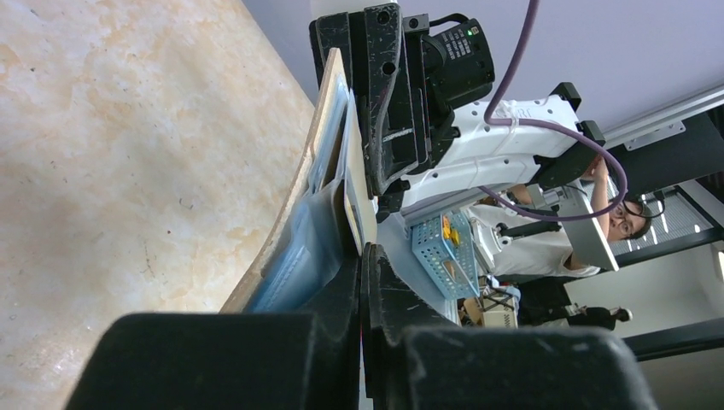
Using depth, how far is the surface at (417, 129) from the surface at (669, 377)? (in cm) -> about 481.8 centimeters
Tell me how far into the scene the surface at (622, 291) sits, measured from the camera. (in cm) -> about 393.3 centimeters
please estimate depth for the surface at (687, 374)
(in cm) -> about 356.6 centimeters
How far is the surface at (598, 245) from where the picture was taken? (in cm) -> about 94.7 centimeters
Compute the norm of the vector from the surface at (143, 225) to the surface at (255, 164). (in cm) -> about 19.3 centimeters
